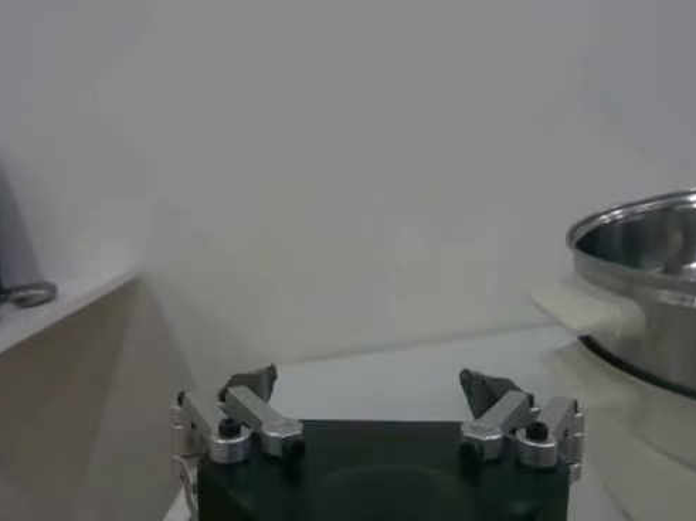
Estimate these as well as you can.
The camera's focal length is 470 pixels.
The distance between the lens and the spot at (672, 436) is 11 inches.
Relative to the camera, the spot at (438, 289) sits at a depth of 29 inches.
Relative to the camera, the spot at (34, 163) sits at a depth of 30 inches.
